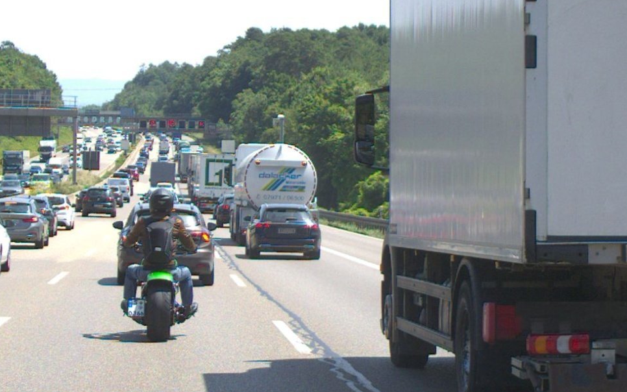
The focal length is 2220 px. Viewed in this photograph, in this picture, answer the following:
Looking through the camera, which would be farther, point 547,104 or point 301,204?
point 301,204

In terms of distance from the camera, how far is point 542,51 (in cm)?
1296

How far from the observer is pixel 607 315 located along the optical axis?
1250 cm

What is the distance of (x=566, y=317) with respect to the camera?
1429 cm

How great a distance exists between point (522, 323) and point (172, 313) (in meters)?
9.58

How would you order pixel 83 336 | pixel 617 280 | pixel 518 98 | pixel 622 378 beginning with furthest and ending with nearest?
1. pixel 83 336
2. pixel 617 280
3. pixel 518 98
4. pixel 622 378

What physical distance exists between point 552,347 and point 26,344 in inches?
387

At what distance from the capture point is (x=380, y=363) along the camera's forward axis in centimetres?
2108

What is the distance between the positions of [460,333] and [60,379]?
3.39 meters

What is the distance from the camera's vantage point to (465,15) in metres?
16.4

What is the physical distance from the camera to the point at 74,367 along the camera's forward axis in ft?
66.1

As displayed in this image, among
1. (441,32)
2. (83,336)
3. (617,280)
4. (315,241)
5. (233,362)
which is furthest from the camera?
(315,241)

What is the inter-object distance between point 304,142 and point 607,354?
6013 centimetres

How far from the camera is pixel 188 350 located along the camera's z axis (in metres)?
22.5

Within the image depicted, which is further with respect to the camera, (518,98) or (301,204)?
(301,204)

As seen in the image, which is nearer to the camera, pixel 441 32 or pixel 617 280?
pixel 617 280

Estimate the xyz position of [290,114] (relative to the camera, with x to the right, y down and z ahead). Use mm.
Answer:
(-754, -2621, 72341)

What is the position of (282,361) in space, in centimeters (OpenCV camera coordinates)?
(-29, 157, 2121)

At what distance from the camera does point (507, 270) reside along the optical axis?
14.8 metres

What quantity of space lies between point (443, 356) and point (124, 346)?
4576mm

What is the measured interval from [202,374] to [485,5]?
5316 mm

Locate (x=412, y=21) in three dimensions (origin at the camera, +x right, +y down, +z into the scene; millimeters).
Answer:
(863, -1516, 19526)

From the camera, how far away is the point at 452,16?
17066mm
